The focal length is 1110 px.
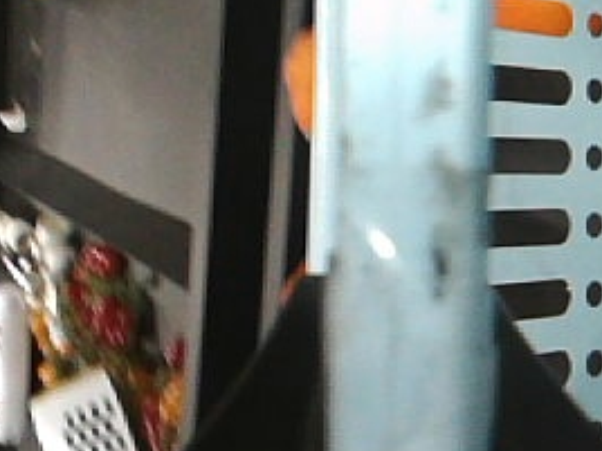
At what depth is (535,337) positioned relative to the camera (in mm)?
276

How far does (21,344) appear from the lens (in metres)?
1.261

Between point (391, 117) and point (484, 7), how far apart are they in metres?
0.011

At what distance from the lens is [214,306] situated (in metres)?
0.791

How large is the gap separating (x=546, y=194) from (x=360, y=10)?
0.654ft

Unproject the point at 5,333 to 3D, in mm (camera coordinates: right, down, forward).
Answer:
(-315, 112, 1261)

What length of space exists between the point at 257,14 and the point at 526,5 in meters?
0.495

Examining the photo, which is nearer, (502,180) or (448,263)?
(448,263)

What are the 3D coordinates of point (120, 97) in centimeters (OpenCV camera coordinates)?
(-17.3, -12.3, 107.5)

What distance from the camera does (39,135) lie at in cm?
129.1

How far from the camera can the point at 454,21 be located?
0.082 m

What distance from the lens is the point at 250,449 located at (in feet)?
0.279

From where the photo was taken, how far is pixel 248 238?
78.7cm

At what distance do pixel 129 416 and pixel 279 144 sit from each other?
401 millimetres

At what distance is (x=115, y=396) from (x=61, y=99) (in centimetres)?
36.7

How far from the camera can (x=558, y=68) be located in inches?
10.82

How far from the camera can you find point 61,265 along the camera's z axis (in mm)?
1164

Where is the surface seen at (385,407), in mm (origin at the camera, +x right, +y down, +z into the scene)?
(6, 13, 84)

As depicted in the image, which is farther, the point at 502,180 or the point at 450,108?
the point at 502,180
